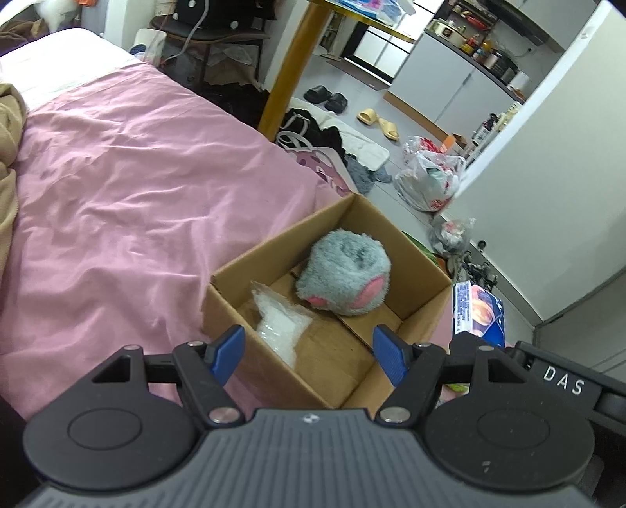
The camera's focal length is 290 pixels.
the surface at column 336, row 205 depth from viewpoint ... 29.0 centimeters
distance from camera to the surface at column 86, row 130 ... 31.6 centimeters
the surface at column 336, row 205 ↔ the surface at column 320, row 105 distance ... 155.7 centimeters
